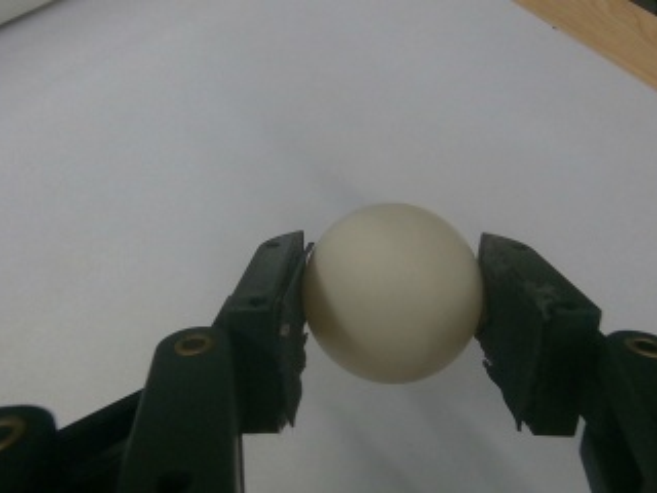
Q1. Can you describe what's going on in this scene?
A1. A dark gripper is holding a smooth, cream-white ball between its two jaws. Below it is a plain, pale surface, with a bit of light wood showing in the top right corner.

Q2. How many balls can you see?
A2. Just one.

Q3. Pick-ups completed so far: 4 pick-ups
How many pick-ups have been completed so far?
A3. So far, 4 pick-ups have been completed.

Q4. Are the camera and the spot at pixel (103, 348) more than 100 millimetres apart?
A4. yes

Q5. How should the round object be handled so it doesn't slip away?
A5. Grip it gently and evenly from opposite sides around its middle, since it is smooth and could roll off.

Q6. From where this photo was taken, how far away is the white ping-pong ball at (391, 309)? No need to be exact. Reply in plain English.
A6. About 87 millimetres.

